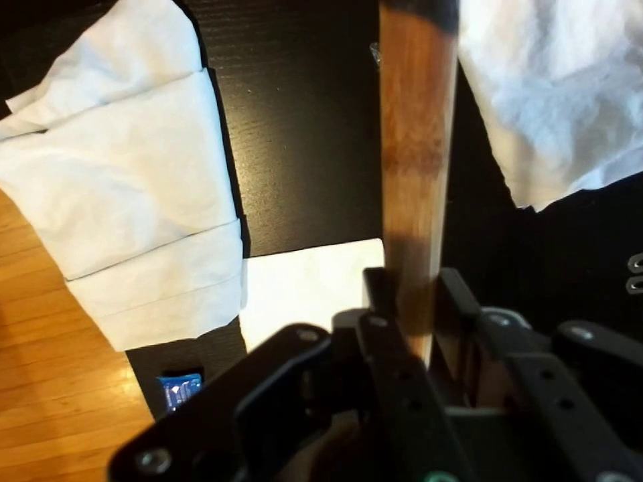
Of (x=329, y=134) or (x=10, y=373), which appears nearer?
(x=329, y=134)

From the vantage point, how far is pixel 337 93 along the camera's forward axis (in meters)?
0.465

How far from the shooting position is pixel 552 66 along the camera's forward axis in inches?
17.25

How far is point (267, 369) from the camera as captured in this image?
10.7cm

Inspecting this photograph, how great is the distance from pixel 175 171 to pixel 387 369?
41.2 cm

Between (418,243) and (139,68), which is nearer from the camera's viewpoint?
(418,243)

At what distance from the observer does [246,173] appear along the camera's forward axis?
0.492 m

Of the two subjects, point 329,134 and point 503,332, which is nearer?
point 503,332

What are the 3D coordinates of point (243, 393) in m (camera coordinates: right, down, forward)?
(-0.016, 0.031, 0.099)

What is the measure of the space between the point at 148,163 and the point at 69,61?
10.9 centimetres

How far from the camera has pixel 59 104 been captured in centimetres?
44.6

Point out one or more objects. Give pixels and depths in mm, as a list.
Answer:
- handle (417, 134): 132 mm

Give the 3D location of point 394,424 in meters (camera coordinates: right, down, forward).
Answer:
(0.012, 0.031, 0.083)

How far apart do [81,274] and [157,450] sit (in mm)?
467

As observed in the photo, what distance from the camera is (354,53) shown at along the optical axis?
455mm

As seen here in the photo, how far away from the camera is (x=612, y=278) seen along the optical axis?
0.497 metres

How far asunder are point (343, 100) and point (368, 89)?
0.083 feet

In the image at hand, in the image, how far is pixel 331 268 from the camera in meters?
0.511
